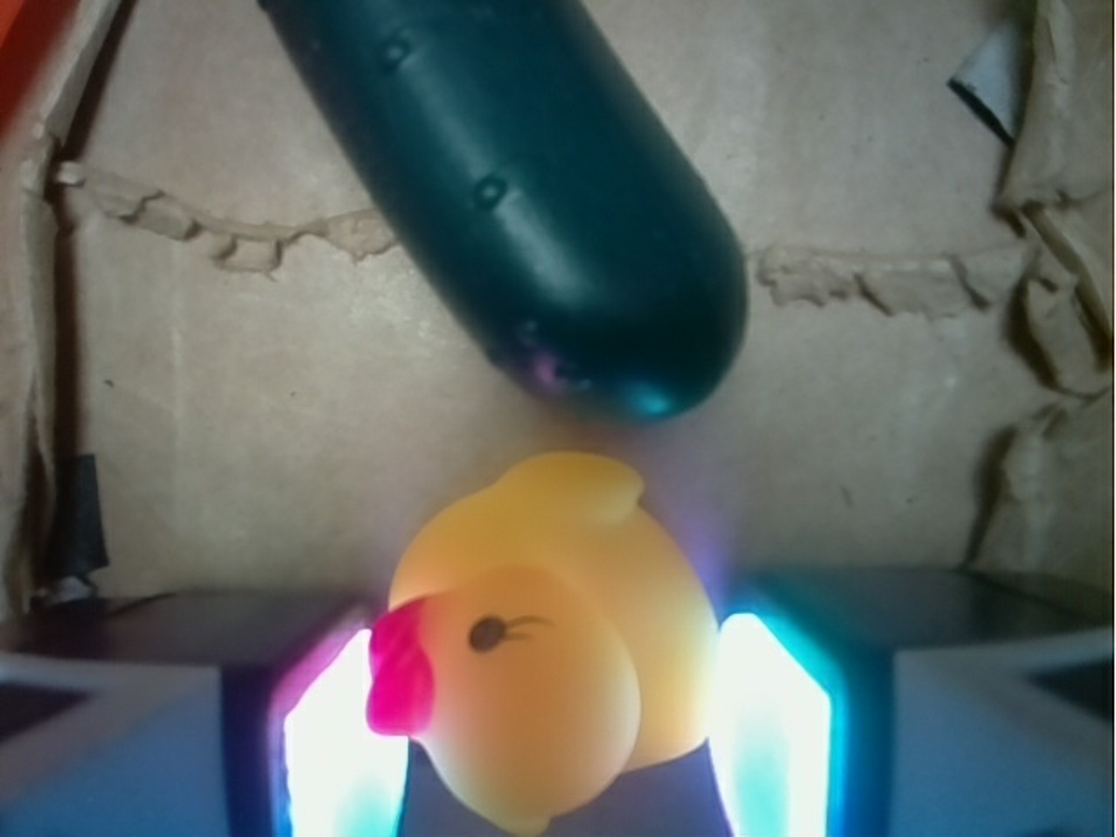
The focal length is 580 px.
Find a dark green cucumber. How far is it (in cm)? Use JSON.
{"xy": [532, 183], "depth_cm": 3.9}
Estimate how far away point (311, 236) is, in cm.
6.1
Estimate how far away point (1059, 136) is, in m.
0.05
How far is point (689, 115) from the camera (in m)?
0.06
